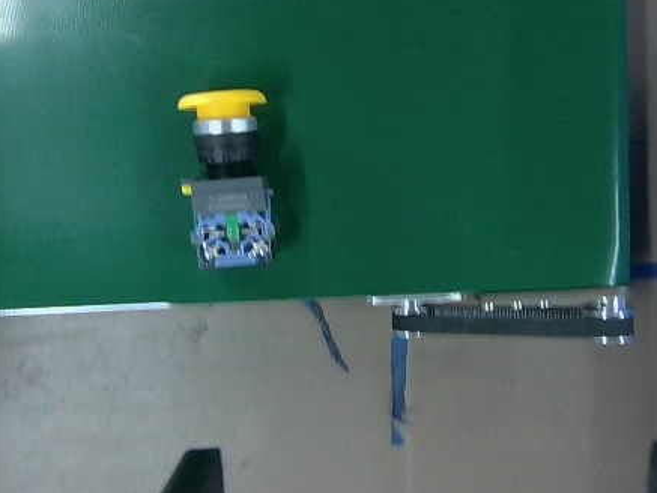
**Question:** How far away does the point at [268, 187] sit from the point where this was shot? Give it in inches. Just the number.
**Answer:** 13.2

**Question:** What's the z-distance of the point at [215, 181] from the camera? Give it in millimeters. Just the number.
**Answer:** 321

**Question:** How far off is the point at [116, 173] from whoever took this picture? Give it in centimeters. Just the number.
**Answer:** 34.4

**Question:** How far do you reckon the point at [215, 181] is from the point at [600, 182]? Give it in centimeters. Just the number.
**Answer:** 18.7

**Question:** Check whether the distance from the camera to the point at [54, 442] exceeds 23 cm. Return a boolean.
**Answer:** True

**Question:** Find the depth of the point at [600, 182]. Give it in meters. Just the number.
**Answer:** 0.338

